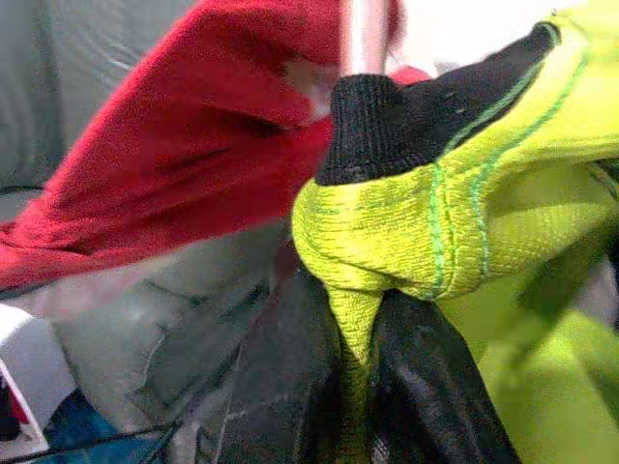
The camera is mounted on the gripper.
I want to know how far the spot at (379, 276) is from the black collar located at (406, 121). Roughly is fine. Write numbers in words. three centimetres
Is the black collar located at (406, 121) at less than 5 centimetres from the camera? no
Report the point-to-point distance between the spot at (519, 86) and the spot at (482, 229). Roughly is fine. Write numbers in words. three centimetres
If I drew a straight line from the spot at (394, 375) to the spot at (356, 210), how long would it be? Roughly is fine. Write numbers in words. three centimetres
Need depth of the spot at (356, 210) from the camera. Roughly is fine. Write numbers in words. six centimetres
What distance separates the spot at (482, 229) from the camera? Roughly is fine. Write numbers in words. seven centimetres
